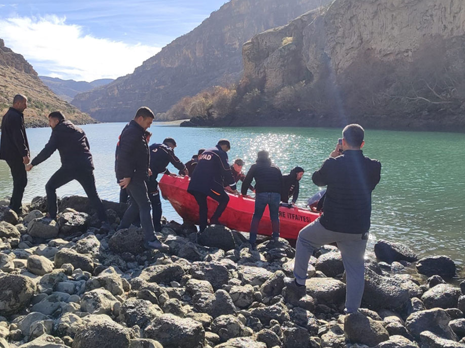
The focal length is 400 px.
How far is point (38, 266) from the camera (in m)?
4.863
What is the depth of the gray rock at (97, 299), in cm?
397.5
